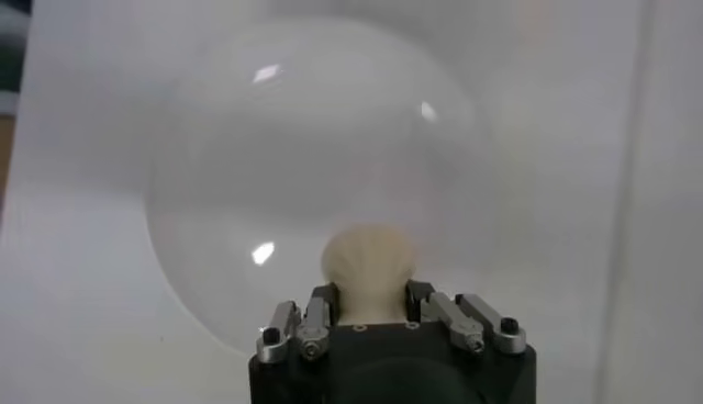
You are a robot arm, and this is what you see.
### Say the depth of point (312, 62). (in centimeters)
33.3 cm

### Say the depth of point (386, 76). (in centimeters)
34.5 cm

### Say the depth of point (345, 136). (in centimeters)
34.6 cm

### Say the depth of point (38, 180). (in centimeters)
31.0 cm

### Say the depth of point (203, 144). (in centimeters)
32.5 cm

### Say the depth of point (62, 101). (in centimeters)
31.2 cm

